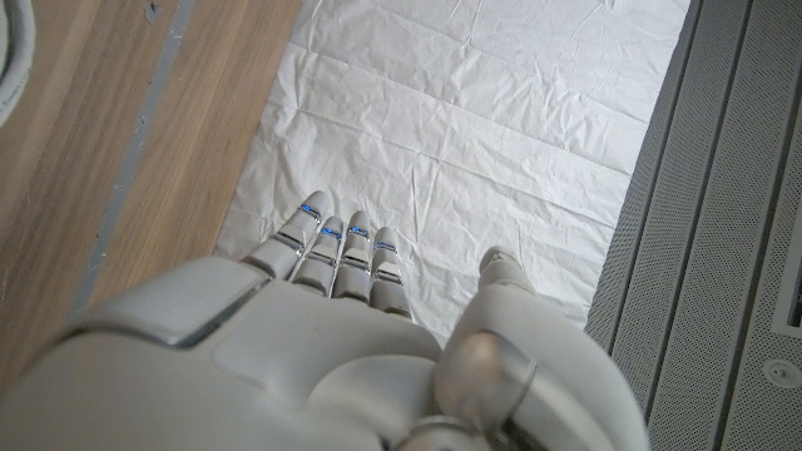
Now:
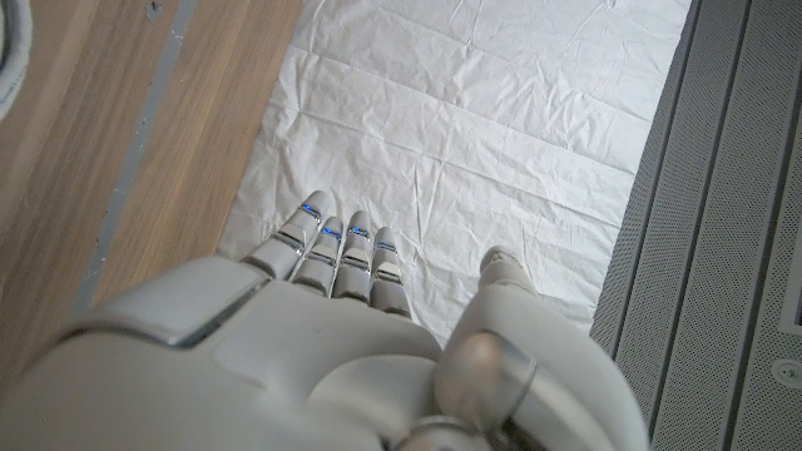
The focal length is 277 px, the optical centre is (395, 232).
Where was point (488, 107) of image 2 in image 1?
[485, 106]
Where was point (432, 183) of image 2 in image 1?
[430, 182]
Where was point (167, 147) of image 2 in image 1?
[166, 144]
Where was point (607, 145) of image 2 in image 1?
[603, 146]
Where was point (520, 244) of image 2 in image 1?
[516, 244]
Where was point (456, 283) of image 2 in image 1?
[452, 281]
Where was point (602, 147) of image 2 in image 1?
[598, 147]
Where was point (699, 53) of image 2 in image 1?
[700, 54]
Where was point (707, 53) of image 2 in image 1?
[707, 54]
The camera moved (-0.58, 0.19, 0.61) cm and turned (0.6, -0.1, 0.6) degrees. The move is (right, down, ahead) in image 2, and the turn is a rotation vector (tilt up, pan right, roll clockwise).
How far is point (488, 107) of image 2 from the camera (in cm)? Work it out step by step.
Same point in image 1: (485, 106)
Lens distortion: small, but non-square pixels can throw off triangulation
Depth by eye: about 59.6 cm
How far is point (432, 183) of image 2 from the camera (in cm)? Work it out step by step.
Same point in image 1: (430, 182)
Lens distortion: small
With the camera's turn undone = (430, 182) rotated by (-0.6, 0.1, -0.6) degrees = (430, 185)
Shift in x = 430 - 432 = -2 px, too small to triangulate
Depth by eye: about 57.6 cm
